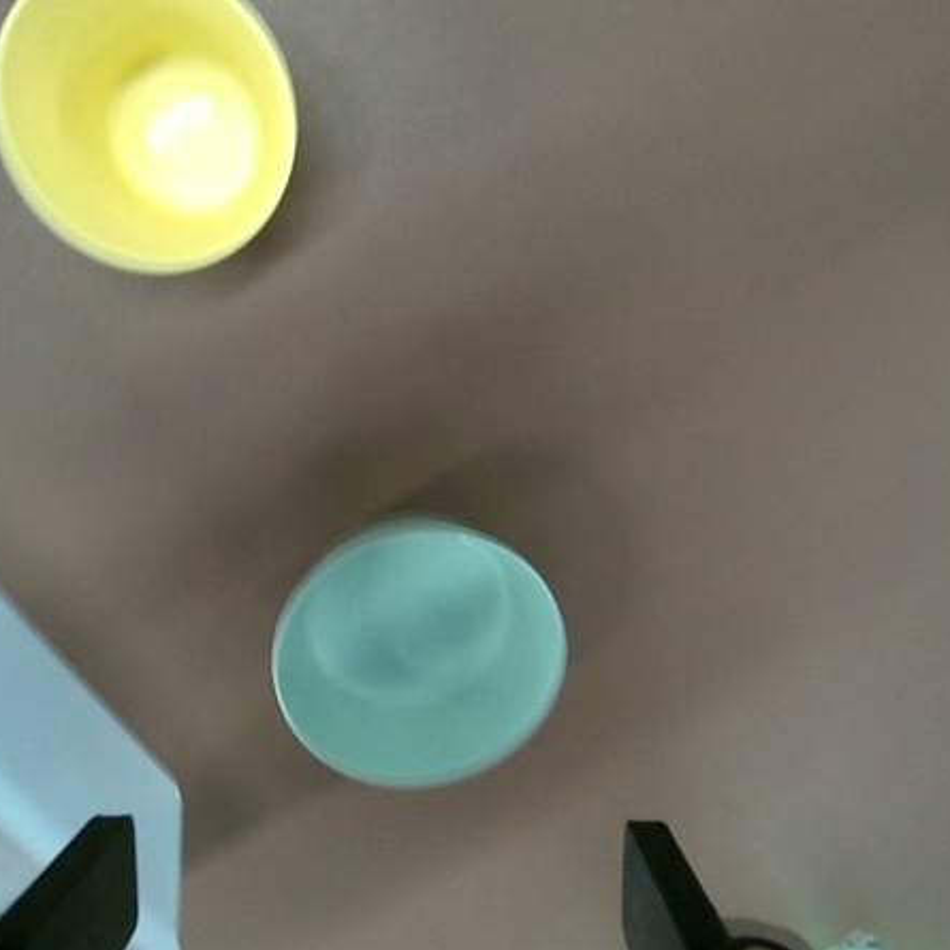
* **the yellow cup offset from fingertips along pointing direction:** 14cm
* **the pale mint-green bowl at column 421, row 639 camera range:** 38cm
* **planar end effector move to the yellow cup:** 9cm to the left, then 19cm up
